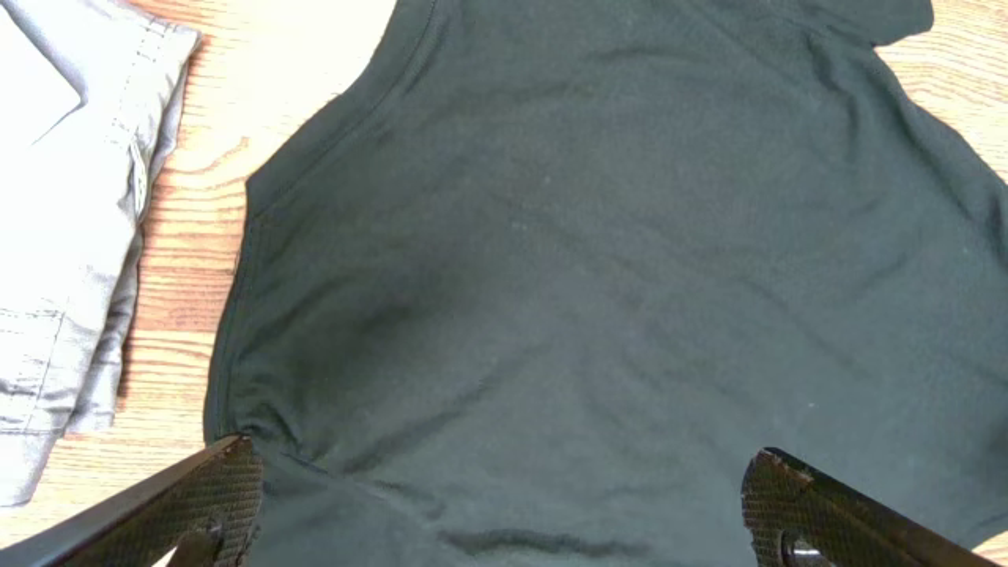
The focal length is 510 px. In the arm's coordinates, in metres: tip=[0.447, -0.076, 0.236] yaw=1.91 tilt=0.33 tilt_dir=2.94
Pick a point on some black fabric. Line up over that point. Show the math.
Black fabric: at (599, 268)
Going straight down, the gripper lands at: (439, 271)
Error right in the image ≈ 0.107 m
Error up in the image ≈ 0.002 m
Image right, in the arm's axes = (cos(yaw), sin(yaw)) = (cos(1.91), sin(1.91)) = (-0.333, 0.943)
Image up, in the arm's axes = (-sin(yaw), cos(yaw)) = (-0.943, -0.333)
Move = error right * image right + error up * image up = 0.107 * (-0.333, 0.943) + 0.002 * (-0.943, -0.333) = (-0.038, 0.100) m
New position = tip + move = (0.447, -0.076) + (-0.038, 0.100) = (0.409, 0.024) m
Length of the move = sqrt((-0.038)^2 + 0.100^2) = 0.107 m
Lined up before the move (within 0.02 m)? 0.107 >= 0.02, so no
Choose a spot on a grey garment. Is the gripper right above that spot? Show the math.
Grey garment: at (63, 189)
Going straight down, the gripper lands at: (439, 271)
Error right in the image ≈ -0.180 m
Error up in the image ≈ 0.051 m
Image right, in the arm's axes = (cos(yaw), sin(yaw)) = (cos(1.91), sin(1.91)) = (-0.333, 0.943)
Image up, in the arm's axes = (-sin(yaw), cos(yaw)) = (-0.943, -0.333)
Move = error right * image right + error up * image up = -0.180 * (-0.333, 0.943) + 0.051 * (-0.943, -0.333) = (0.012, -0.187) m
New position = tip + move = (0.447, -0.076) + (0.012, -0.187) = (0.459, -0.263) m
Length of the move = sqrt(0.012^2 + (-0.187)^2) = 0.187 m
Lined up (within 0.02 m)? 0.187 >= 0.02, so no
